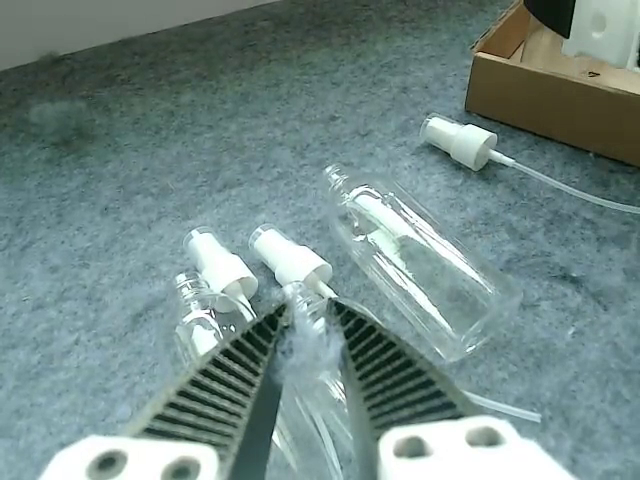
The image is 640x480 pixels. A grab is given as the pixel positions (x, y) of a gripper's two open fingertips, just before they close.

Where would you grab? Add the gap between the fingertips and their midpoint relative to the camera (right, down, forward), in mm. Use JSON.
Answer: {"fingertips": [[410, 123], [541, 189]], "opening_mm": 89, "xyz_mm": [90, -50, 269]}

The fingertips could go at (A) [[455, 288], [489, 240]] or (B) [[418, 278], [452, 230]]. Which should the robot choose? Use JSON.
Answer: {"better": "B", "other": "misses"}

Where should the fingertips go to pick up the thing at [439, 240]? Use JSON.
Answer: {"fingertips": [[397, 275], [431, 213]]}

